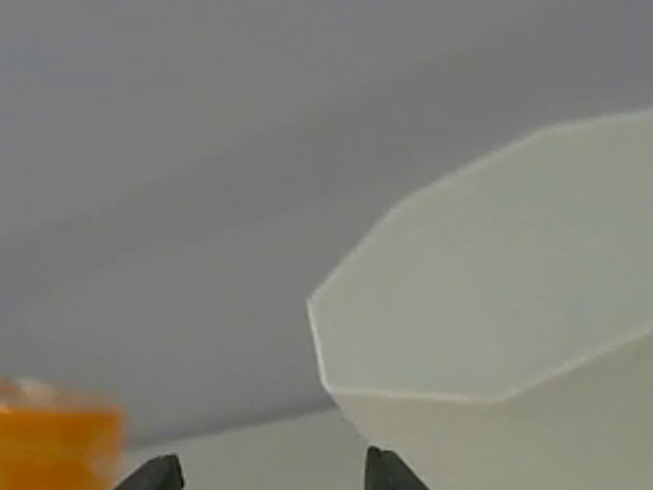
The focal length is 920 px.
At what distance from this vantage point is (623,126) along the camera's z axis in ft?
1.550

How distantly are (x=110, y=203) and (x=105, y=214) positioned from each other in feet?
0.056

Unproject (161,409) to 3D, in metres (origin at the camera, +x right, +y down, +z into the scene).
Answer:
(-0.186, 0.186, 1.018)

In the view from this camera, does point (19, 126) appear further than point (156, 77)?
Yes

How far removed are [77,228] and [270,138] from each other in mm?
243

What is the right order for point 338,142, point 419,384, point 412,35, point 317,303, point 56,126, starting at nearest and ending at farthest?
point 317,303, point 419,384, point 412,35, point 338,142, point 56,126

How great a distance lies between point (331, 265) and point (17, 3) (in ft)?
1.137

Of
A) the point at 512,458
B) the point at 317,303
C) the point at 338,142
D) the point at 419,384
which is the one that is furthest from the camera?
the point at 338,142

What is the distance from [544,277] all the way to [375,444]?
17.9 centimetres

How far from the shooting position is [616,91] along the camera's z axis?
67.7 cm

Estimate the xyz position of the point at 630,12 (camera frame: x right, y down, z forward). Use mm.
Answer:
(206, -156, 647)

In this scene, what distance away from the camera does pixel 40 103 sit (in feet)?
2.741

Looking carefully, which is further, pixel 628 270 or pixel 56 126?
pixel 56 126

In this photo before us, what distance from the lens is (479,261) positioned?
1.691 ft

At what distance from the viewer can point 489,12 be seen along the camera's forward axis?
0.676 m

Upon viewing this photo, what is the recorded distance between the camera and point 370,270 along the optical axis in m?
0.483

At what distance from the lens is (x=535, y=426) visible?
0.327 metres

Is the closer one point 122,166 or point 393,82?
point 393,82

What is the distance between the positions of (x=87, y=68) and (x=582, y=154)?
0.470 meters

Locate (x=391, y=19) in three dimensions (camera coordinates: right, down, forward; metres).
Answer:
(0.047, -0.164, 0.700)

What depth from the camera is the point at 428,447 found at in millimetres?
362

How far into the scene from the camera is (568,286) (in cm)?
51.9

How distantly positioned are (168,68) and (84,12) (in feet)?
0.265
